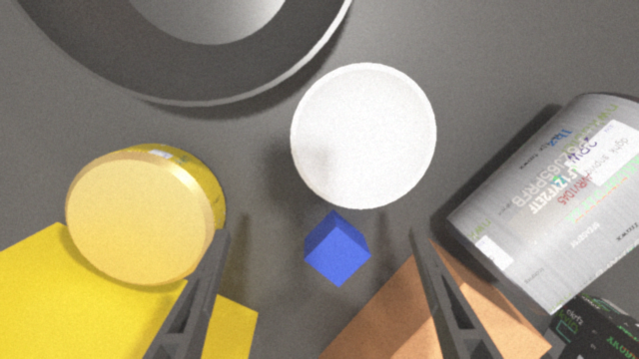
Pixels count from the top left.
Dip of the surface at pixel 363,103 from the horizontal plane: 3 deg
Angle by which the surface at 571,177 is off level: 49 deg
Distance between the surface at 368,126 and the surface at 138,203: 14.4 cm
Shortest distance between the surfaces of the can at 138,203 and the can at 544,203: 14.0 cm
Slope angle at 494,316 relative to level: 0 deg
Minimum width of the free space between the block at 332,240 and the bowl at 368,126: 1.0 cm
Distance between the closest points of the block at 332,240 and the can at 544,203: 4.9 cm
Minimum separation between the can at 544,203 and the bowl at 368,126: 2.9 cm
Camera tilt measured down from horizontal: 74 deg
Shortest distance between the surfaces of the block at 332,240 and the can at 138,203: 5.6 cm
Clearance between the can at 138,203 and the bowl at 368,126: 5.3 cm
